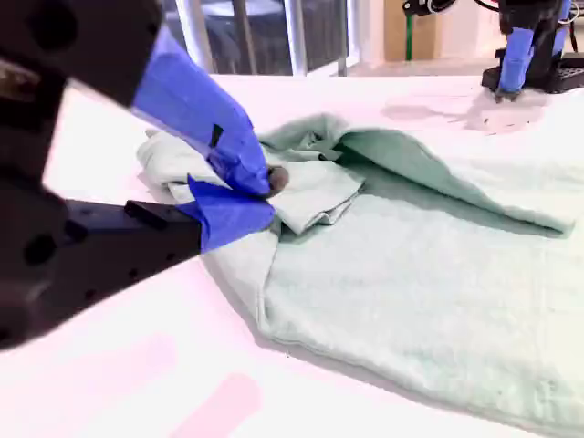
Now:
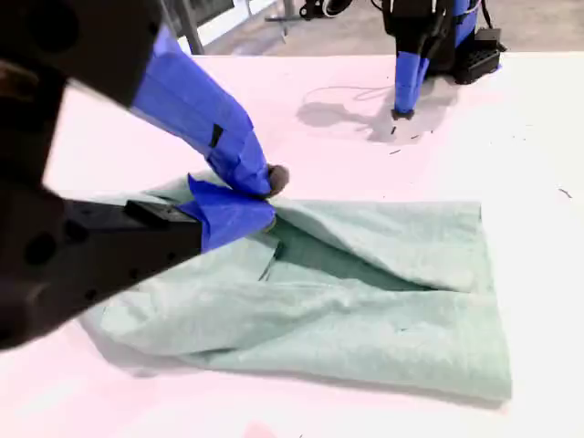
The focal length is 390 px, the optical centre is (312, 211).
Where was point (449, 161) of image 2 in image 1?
[555, 143]
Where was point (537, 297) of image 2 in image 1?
out of view
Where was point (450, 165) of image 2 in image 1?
[556, 145]
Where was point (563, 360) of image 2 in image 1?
out of view
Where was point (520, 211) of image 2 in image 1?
out of view
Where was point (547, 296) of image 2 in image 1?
out of view
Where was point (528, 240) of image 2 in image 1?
out of view
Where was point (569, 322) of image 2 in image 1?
out of view
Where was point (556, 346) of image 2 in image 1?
out of view
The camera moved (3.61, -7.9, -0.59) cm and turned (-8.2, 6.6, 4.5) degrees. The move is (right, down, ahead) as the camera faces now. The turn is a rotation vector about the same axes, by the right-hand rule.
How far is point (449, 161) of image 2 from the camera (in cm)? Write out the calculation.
In image 1: (555, 143)
Lens distortion: too large to triangulate
Estimated depth ≈ 35.6 cm
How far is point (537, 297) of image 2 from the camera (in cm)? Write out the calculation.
In image 1: out of view, so can't triangulate
Estimated depth ≈ 22.1 cm
